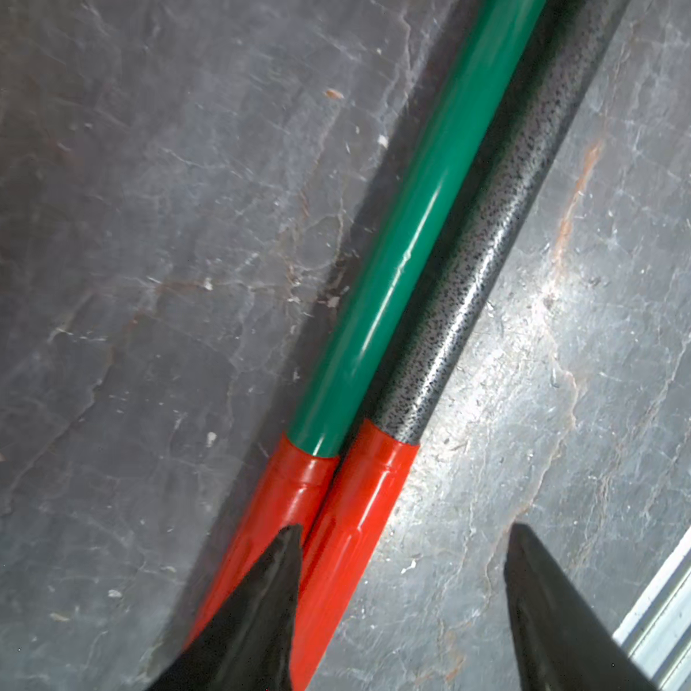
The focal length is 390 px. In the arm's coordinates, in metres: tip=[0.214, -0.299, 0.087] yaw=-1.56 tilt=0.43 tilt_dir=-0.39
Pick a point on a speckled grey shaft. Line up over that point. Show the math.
Speckled grey shaft: at (579, 41)
Spot straight below the gripper: (377, 473)
Error right in the image ≈ 0.073 m
Error up in the image ≈ 0.144 m
Image right, in the arm's axes = (cos(yaw), sin(yaw)) = (cos(-1.56), sin(-1.56)) = (0.011, -1.000)
Image up, in the arm's axes = (-sin(yaw), cos(yaw)) = (1.000, 0.011)
Move = error right · image right + error up · image up = 0.073 · (0.011, -1.000) + 0.144 · (1.000, 0.011) = (0.145, -0.071) m
New position = tip + move = (0.214, -0.299) + (0.145, -0.071) = (0.359, -0.370) m
Distance to move = √(0.145² + (-0.071)²) = 0.161 m
Lined up before the move (within 0.02 m)? 0.161 ≥ 0.02, so no
